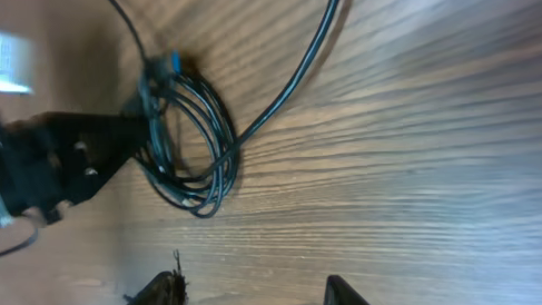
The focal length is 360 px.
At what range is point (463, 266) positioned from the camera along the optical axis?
0.224m

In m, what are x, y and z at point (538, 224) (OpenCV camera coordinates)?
(0.141, 0.038, 0.193)

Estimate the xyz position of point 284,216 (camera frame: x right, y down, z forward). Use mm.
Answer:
(10, 50, 282)

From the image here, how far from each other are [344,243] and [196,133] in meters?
0.143

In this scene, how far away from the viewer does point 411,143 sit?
0.686 feet

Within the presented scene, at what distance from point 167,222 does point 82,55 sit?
179 mm

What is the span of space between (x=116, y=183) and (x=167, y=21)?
202 mm

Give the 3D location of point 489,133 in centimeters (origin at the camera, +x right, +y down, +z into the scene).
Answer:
(11.1, -1.0, 18.8)

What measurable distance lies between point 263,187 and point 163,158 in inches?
3.72

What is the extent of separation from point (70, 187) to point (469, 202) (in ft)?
0.849

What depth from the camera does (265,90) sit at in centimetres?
24.3

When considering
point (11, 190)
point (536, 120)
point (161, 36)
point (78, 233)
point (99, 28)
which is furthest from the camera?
point (78, 233)

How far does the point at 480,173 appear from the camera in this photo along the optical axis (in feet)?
0.647

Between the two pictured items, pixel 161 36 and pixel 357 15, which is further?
pixel 161 36

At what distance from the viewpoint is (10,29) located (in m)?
0.370

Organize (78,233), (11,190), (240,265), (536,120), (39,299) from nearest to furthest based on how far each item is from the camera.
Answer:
(536,120)
(11,190)
(240,265)
(78,233)
(39,299)

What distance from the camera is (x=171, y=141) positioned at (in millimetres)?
313

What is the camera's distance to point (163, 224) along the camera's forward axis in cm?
37.3

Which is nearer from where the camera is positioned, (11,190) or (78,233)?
(11,190)

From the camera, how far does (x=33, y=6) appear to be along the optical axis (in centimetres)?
33.2

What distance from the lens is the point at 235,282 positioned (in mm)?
350

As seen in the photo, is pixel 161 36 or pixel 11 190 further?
pixel 161 36
